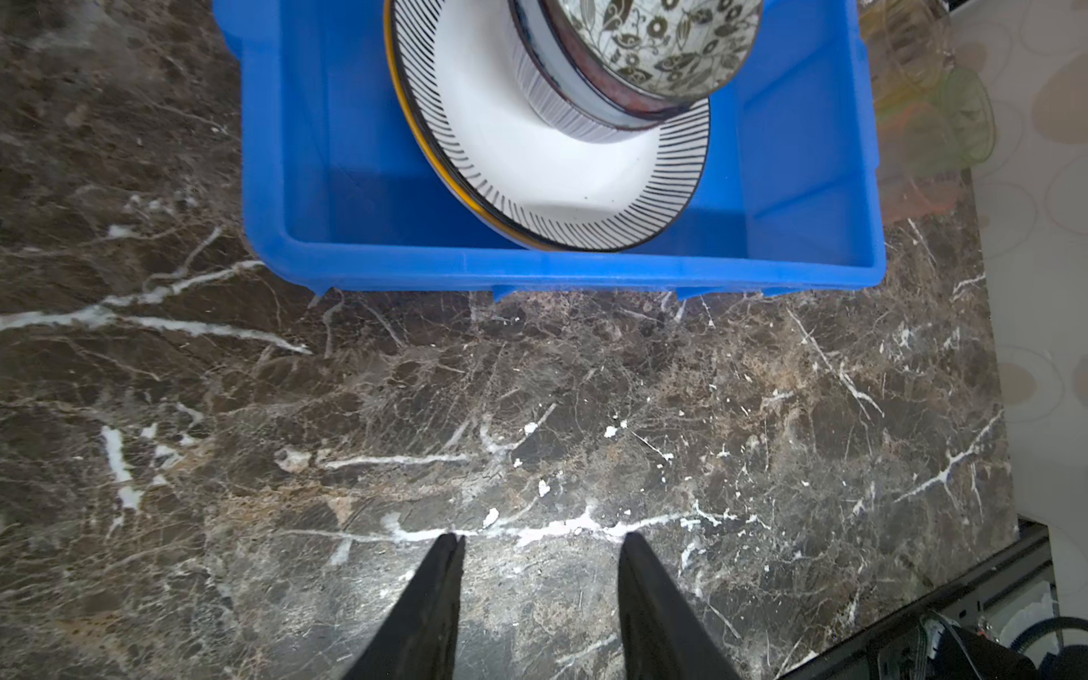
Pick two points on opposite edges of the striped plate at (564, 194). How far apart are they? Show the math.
Actual size: about 18.2 cm
Edge pixels: (389, 60), (684, 207)
Size in the image = sqrt((684 - 389)^2 + (207 - 60)^2) = 330 px
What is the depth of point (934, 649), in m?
0.382
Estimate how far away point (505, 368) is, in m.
0.258
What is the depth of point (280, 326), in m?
0.212
